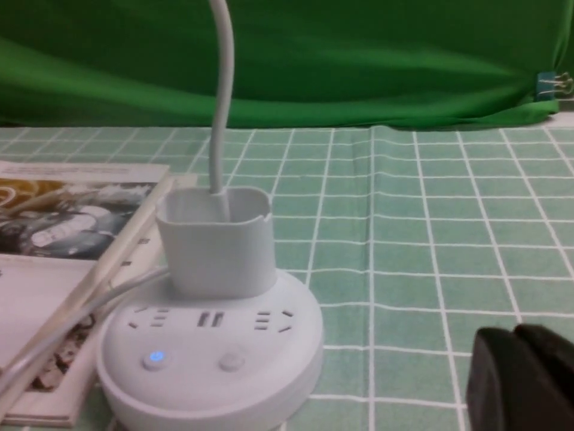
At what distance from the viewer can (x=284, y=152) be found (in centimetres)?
60.6

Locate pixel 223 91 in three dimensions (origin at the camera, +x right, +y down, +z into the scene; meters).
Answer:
(-0.038, -0.074, 0.330)

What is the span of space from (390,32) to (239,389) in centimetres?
46.6

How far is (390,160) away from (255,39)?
216 millimetres

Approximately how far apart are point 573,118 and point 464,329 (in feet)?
1.365

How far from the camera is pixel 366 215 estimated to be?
48.6 centimetres

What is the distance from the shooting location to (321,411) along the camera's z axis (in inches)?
12.18

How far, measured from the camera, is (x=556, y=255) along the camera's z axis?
1.385 ft

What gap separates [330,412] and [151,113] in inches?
19.05

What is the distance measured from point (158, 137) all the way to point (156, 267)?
263mm

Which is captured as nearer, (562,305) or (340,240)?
(562,305)

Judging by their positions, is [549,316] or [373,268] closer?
[549,316]

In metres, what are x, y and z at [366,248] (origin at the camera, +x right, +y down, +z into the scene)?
(0.065, 0.027, 0.442)

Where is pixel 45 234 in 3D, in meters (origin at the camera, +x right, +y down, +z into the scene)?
(-0.180, 0.015, 0.417)

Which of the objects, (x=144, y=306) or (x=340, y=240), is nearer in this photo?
(x=144, y=306)

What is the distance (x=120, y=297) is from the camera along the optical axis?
390 mm

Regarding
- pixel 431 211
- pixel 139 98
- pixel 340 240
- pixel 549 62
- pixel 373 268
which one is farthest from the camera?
pixel 139 98

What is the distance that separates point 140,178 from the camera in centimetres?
48.5

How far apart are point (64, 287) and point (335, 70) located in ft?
1.358

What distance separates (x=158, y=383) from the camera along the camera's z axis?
0.294 m

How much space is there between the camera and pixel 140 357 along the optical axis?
31.1cm

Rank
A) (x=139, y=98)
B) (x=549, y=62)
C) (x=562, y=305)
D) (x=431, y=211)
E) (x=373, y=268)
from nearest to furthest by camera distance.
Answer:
(x=562, y=305), (x=373, y=268), (x=431, y=211), (x=549, y=62), (x=139, y=98)

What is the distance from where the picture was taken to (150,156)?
612mm
